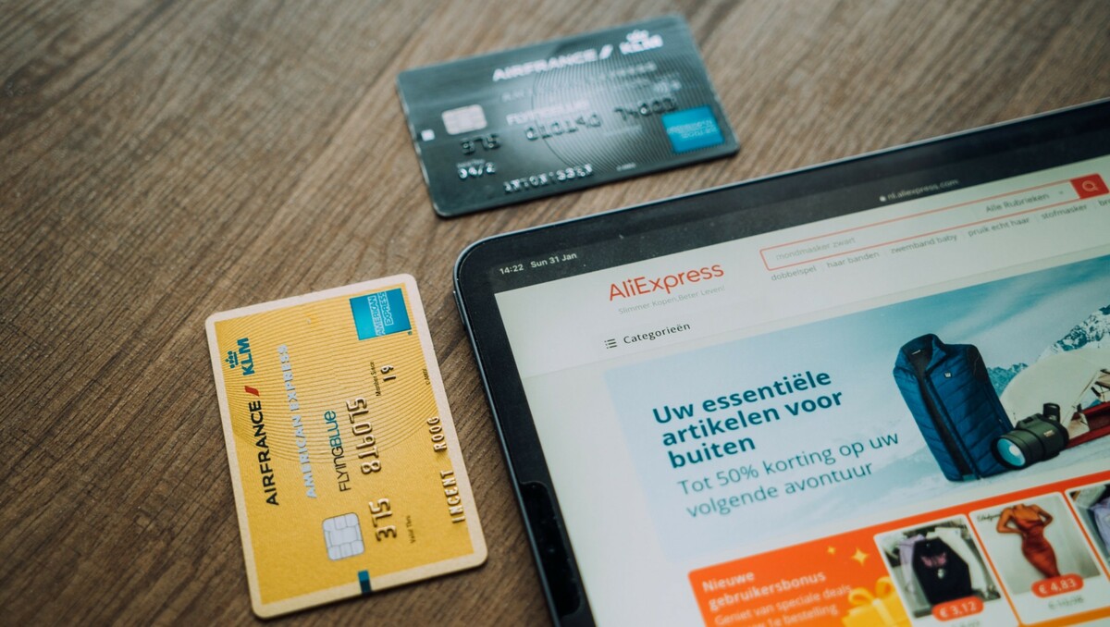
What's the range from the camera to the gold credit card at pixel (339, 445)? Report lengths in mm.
275 mm
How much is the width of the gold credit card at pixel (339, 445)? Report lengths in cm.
6.1 cm
